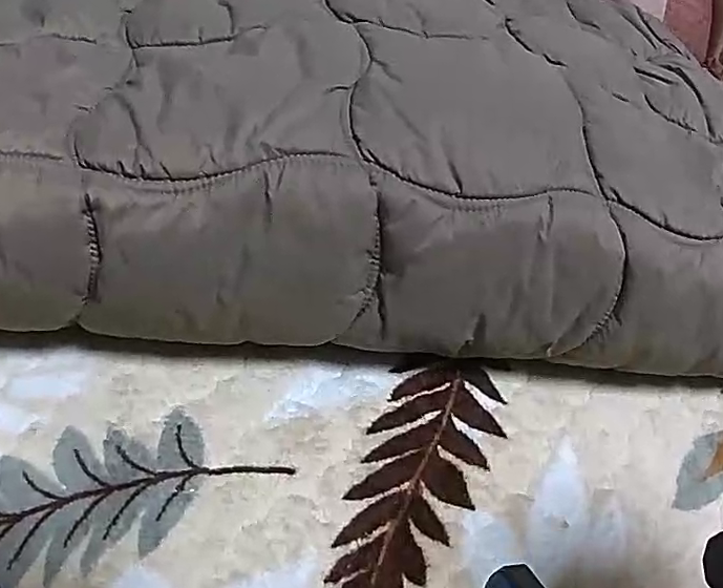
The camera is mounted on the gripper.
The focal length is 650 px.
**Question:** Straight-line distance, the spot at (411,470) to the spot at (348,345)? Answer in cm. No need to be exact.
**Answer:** 5

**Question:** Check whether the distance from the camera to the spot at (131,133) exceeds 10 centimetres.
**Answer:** Yes

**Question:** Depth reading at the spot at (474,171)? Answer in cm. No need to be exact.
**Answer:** 22

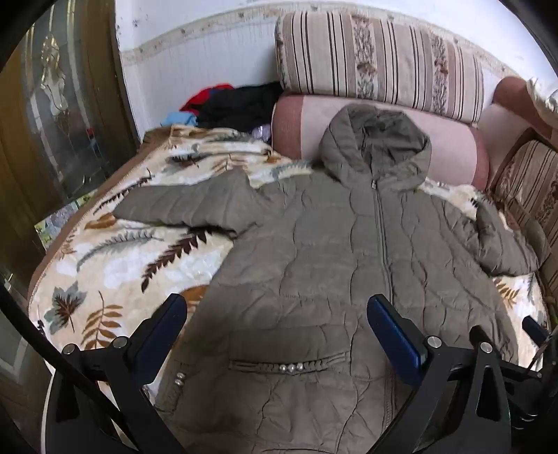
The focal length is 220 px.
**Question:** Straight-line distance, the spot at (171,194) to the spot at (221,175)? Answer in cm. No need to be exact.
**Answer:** 13

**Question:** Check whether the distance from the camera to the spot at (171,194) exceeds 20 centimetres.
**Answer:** Yes

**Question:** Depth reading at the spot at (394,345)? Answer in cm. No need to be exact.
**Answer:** 7

